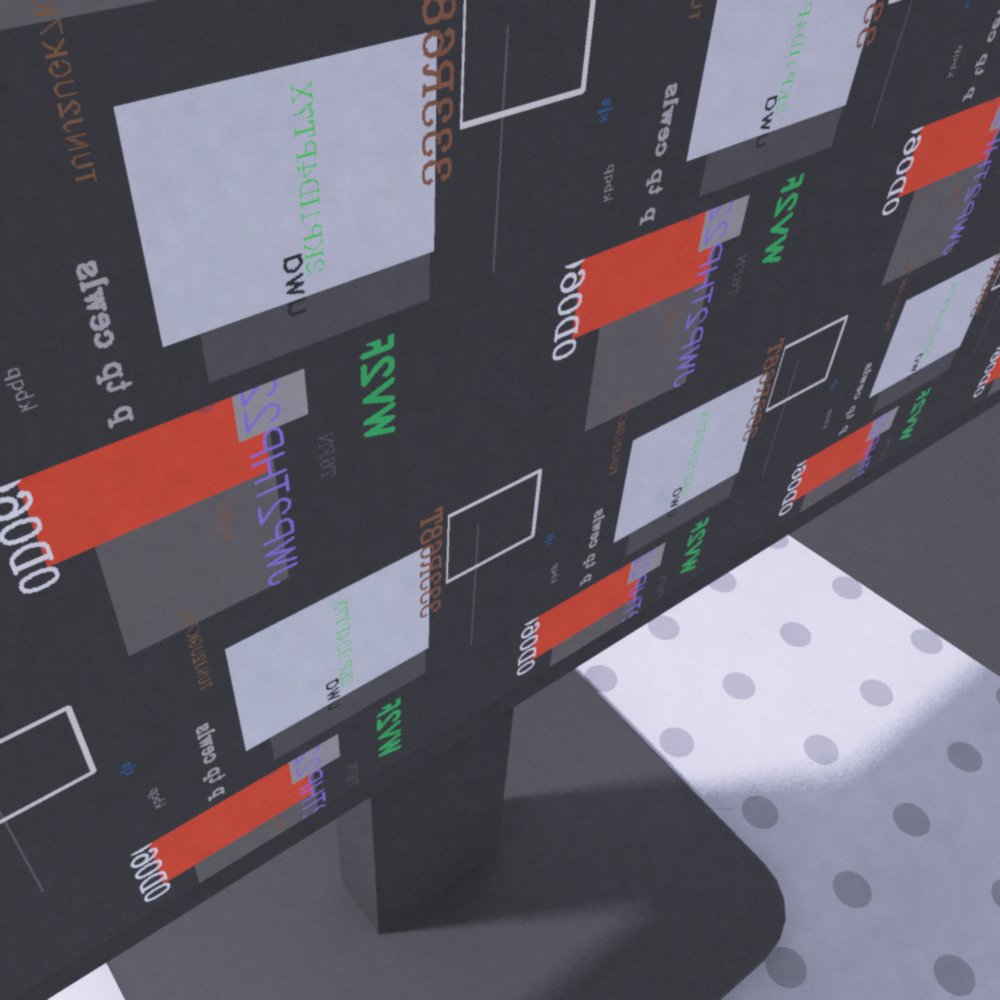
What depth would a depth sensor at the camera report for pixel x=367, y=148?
16.6 cm
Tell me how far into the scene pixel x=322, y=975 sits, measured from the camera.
37.6 cm
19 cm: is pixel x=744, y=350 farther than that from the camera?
yes
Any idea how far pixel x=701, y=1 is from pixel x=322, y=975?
33.2 cm
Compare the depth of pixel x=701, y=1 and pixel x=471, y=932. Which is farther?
pixel x=471, y=932
